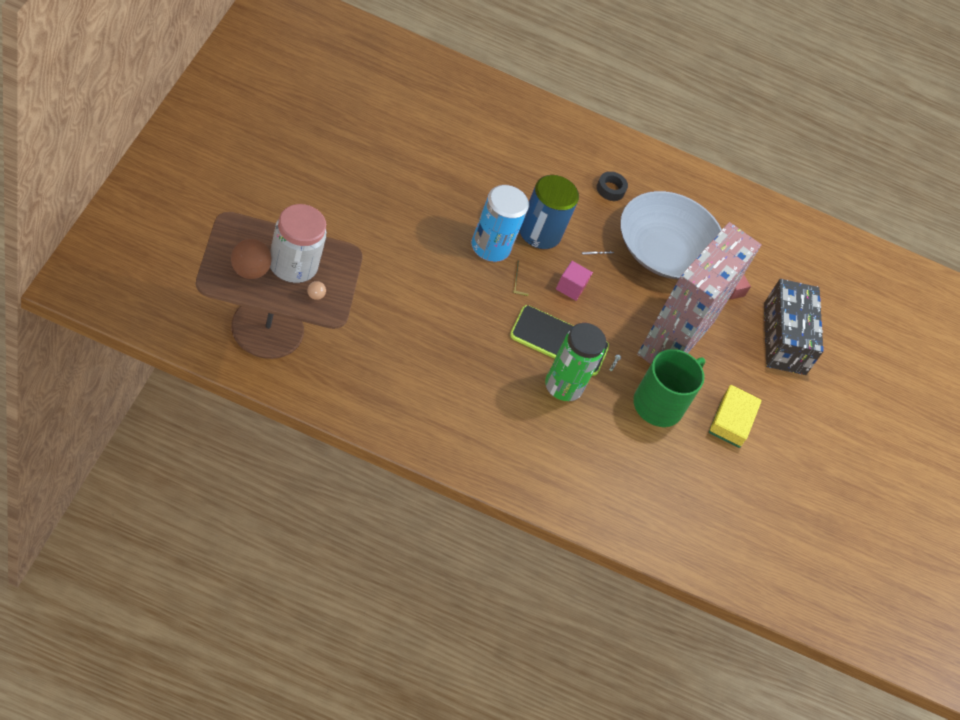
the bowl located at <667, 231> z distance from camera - 2.69 m
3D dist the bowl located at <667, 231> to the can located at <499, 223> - 0.35 m
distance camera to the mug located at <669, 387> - 2.50 m
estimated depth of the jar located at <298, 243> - 2.18 m
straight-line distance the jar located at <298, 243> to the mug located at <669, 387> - 0.67 m
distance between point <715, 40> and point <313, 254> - 2.55 m
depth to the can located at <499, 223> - 2.48 m
